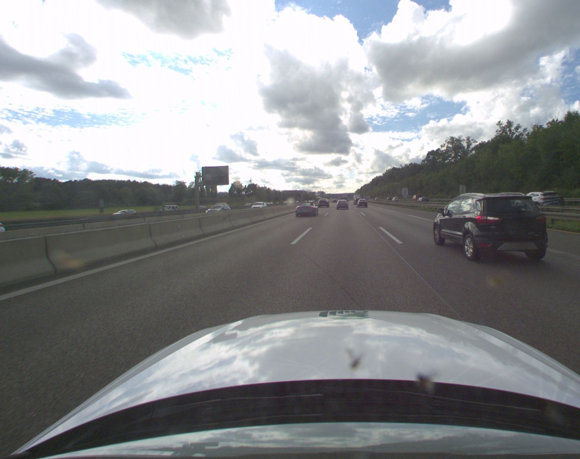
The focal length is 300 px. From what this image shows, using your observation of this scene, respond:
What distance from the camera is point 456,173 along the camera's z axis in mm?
63222

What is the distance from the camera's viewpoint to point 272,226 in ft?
59.7

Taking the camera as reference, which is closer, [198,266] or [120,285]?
[120,285]

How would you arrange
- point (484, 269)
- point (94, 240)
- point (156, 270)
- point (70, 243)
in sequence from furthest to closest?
point (94, 240) > point (70, 243) > point (156, 270) > point (484, 269)

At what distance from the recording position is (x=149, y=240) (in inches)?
435

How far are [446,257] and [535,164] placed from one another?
44772 mm

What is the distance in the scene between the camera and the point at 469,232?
22.0 ft

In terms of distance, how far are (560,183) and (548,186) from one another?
128 inches

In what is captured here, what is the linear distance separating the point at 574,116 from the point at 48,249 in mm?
51421

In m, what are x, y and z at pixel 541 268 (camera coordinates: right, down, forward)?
(5.22, 0.84, 5.59)

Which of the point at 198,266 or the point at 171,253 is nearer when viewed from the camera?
the point at 198,266

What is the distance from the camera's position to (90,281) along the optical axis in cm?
669

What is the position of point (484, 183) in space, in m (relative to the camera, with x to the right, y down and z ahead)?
(35.86, -8.20, 49.86)

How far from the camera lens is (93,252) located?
8.83 metres

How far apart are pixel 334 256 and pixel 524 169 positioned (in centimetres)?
4640

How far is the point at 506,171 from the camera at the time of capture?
4272cm

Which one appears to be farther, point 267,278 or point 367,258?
point 367,258

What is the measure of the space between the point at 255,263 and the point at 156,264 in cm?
251

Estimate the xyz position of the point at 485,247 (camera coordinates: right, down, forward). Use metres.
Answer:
(4.23, 0.42, 5.97)

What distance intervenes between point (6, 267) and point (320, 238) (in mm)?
8145

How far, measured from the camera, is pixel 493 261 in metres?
5.67

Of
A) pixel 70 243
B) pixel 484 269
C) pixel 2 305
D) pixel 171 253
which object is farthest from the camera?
pixel 171 253

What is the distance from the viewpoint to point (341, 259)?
7573mm
